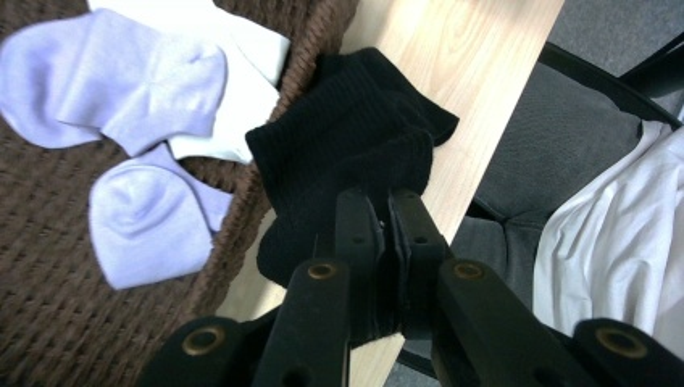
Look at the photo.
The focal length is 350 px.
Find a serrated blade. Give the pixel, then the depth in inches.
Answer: This photo doesn't show any serrated blade.
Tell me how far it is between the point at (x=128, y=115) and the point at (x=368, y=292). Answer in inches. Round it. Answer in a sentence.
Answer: Measured in 3D, the distance from the point at (x=128, y=115) to the point at (x=368, y=292) is 9 inches.
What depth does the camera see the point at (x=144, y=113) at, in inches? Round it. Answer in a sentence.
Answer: From where the picture was taken, the point at (x=144, y=113) is about 10 inches away.
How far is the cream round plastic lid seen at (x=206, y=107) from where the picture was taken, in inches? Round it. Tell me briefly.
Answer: I can't spot any cream round plastic lid.
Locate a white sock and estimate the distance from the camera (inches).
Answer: (x=234, y=89), 10 inches
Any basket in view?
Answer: yes
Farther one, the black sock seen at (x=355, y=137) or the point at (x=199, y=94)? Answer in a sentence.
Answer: In terms of distance to the camera, between the black sock seen at (x=355, y=137) and the point at (x=199, y=94) the larger belongs to the point at (x=199, y=94).
